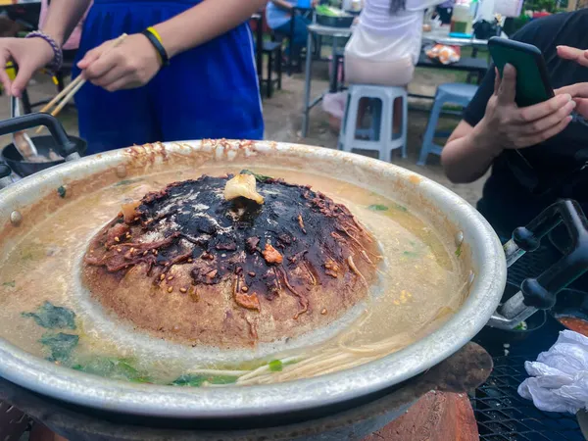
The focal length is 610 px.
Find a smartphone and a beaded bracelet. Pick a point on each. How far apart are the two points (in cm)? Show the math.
Smartphone: at (524, 70), depth ≈ 78.2 cm
Beaded bracelet: at (53, 45), depth ≈ 96.3 cm
Gap in the image plane ≈ 67.8 cm
Depth gap = 96.3 - 78.2 = 18.1 cm
Distance = sqrt(gap in the image plane^2 + depth gap^2) = sqrt(67.8^2 + 18.1^2) = 70.2 cm
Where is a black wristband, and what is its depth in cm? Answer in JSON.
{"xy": [157, 46], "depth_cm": 86.6}
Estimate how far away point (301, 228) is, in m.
0.701
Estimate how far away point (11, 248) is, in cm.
74.7
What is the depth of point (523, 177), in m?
1.074
